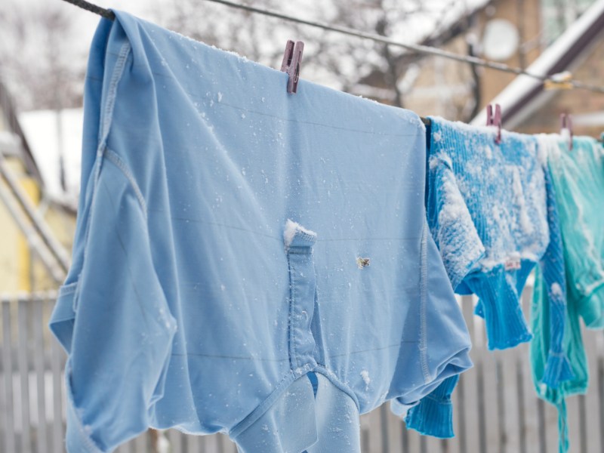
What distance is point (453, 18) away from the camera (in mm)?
6582

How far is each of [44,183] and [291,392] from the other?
6813 millimetres

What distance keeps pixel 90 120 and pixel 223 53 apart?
231 mm

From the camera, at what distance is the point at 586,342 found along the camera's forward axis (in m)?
3.18

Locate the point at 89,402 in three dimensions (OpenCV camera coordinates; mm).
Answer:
(-232, 192, 725)

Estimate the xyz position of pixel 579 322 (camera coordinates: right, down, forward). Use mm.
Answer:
(755, 262, 1811)

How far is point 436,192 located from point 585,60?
4433mm

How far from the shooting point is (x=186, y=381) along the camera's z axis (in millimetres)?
839

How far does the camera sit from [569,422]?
10.6 feet

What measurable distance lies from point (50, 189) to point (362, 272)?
6.64 m

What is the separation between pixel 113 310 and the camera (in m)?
0.75

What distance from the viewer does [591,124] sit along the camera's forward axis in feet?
17.1

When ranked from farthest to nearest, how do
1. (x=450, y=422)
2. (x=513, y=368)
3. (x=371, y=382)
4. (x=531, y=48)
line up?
(x=531, y=48), (x=513, y=368), (x=450, y=422), (x=371, y=382)

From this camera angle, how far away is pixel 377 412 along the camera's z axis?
10.6 ft

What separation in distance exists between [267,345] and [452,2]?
4.98 meters

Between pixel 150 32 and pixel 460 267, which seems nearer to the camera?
pixel 150 32

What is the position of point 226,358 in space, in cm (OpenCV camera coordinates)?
(-10, 18, 89)

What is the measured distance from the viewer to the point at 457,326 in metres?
1.24

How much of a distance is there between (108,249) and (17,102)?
40.8 feet

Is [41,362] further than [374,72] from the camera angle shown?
No

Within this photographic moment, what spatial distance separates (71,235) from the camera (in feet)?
21.9

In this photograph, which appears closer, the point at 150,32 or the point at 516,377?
the point at 150,32

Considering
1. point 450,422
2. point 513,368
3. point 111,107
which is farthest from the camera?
point 513,368
